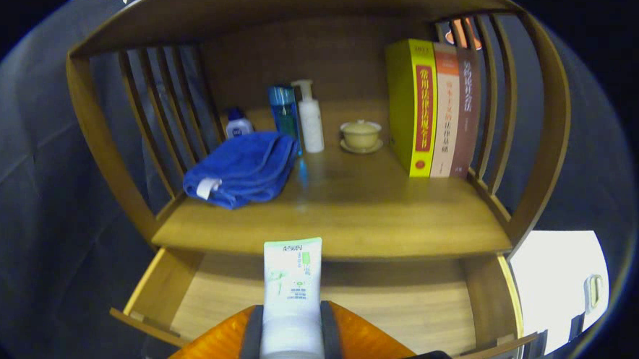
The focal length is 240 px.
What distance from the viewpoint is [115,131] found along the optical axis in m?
0.634

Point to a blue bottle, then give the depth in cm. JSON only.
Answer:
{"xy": [282, 109], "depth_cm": 46.7}

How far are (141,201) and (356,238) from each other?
0.336 metres

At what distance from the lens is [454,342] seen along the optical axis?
219 millimetres

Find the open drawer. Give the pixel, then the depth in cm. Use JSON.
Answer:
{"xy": [402, 302], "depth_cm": 30.2}

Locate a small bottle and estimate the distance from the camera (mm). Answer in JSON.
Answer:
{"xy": [237, 123], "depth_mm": 522}

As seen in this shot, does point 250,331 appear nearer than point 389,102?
Yes

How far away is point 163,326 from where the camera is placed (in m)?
0.254

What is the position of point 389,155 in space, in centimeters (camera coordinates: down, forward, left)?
(-6.3, 50.5, -15.5)

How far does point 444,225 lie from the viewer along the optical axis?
294mm

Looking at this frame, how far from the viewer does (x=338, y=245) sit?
0.927 feet

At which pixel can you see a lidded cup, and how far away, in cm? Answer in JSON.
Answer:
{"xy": [361, 134], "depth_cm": 47.0}

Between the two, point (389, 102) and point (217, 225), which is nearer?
point (217, 225)

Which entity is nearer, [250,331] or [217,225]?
[250,331]

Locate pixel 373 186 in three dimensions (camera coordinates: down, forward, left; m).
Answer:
(0.012, 0.398, -0.092)

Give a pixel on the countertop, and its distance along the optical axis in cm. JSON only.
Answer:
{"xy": [344, 215], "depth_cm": 33.5}

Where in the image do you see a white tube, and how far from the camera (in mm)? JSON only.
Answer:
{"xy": [292, 291], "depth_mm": 125}

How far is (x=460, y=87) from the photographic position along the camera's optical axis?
12.10 inches

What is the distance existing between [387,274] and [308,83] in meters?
0.442

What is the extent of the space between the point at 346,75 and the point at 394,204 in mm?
336

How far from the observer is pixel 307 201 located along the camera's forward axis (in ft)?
1.229

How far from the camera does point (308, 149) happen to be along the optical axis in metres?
0.549

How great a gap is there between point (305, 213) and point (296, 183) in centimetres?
9.7
